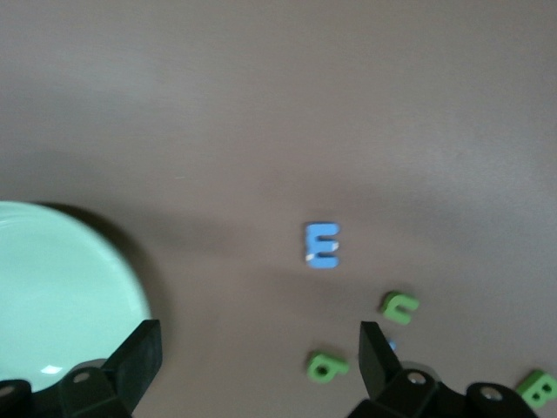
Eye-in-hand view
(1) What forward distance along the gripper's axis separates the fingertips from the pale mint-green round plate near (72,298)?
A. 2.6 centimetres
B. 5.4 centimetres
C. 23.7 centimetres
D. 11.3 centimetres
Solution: D
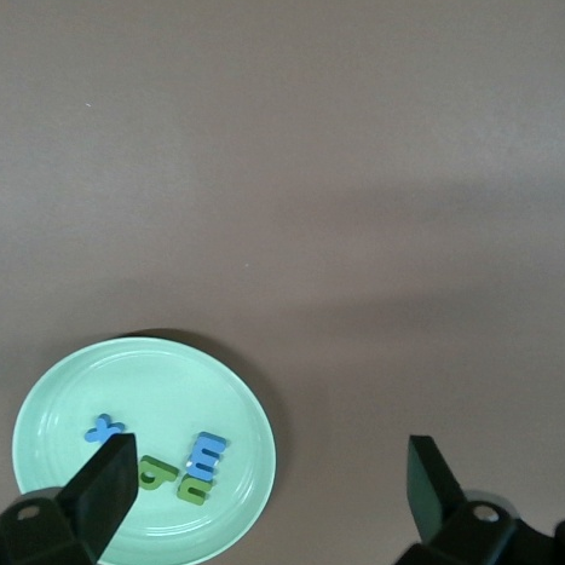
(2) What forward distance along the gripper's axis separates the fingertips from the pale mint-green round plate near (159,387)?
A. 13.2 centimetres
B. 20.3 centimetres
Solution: B
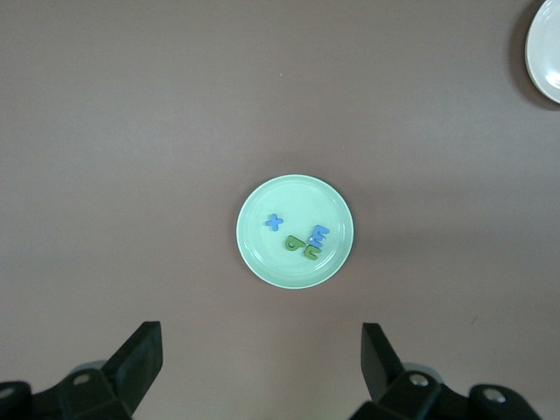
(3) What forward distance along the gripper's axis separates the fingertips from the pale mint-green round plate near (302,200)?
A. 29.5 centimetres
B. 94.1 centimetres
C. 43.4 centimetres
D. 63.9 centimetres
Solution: C
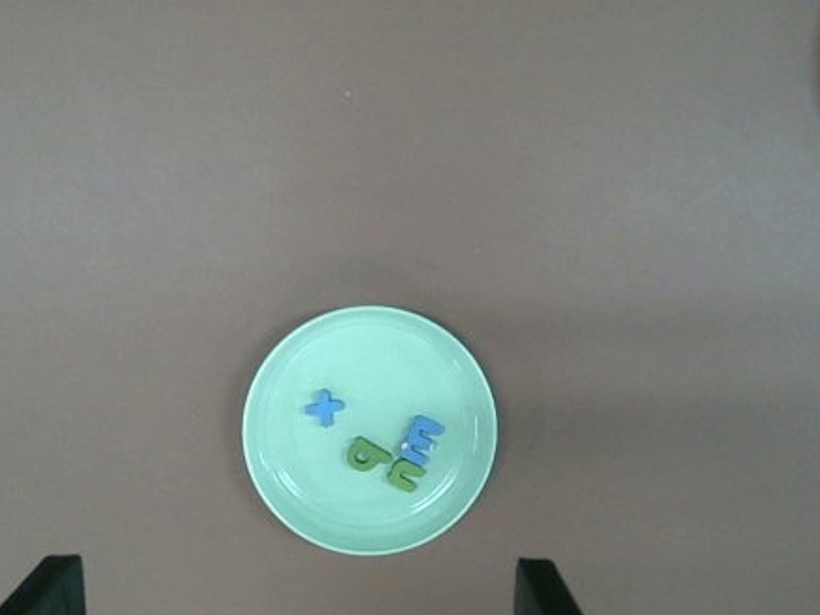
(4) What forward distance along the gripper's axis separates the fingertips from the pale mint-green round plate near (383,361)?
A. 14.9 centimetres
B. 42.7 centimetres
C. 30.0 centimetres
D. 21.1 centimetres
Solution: B
